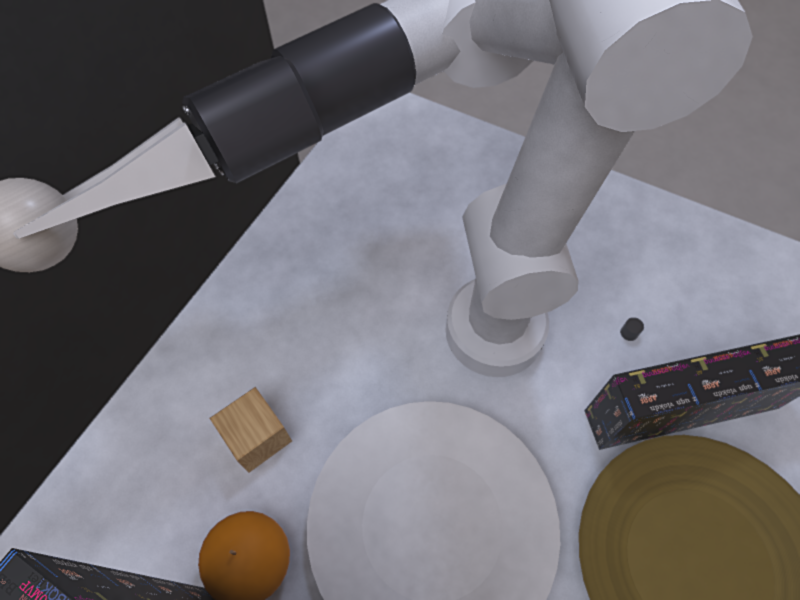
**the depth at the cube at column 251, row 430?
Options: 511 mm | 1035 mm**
511 mm

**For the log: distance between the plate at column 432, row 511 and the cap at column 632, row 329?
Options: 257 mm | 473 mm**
257 mm

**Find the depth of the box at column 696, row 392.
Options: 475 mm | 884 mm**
475 mm

